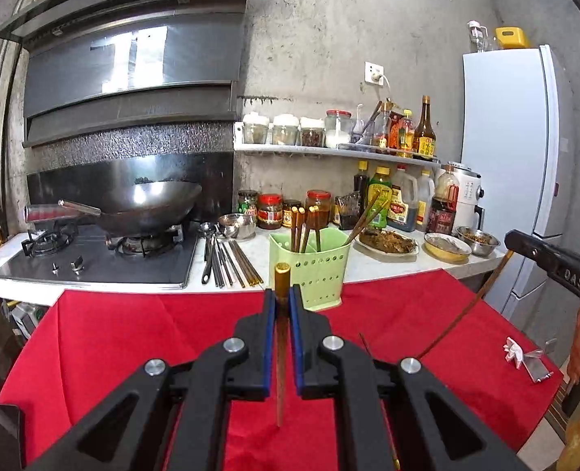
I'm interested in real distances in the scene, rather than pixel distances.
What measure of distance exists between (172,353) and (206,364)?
33.9cm

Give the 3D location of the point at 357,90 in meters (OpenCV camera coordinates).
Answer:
(0.267, -0.558, 0.834)

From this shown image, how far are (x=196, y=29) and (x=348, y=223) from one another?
892 mm

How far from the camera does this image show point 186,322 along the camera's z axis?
40.3cm

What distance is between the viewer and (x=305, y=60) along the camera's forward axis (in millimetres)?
751

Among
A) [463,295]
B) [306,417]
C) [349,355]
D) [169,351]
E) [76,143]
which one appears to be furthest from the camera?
[76,143]

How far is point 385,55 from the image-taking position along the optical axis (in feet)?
2.59

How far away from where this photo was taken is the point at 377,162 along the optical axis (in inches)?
36.83

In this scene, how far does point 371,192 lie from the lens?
0.95m

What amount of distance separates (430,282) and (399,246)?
0.18 m

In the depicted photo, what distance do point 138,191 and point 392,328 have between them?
0.82 meters

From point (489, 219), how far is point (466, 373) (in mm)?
899

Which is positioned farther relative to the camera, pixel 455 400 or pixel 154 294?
pixel 154 294

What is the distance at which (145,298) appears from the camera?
1.457ft

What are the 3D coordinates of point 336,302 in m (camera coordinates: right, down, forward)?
(0.096, 0.135, 0.493)

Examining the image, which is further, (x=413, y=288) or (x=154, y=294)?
(x=413, y=288)

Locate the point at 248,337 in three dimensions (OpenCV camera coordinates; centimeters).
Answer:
(-1.5, 3.8, 8.7)

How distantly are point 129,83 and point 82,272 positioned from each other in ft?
2.01

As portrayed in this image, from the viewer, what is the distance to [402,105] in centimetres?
89.1

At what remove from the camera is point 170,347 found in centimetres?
34.1

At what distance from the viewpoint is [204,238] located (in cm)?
76.3

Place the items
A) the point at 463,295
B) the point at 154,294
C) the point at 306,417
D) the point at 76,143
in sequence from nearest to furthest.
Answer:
the point at 306,417
the point at 154,294
the point at 463,295
the point at 76,143

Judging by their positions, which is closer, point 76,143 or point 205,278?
point 205,278
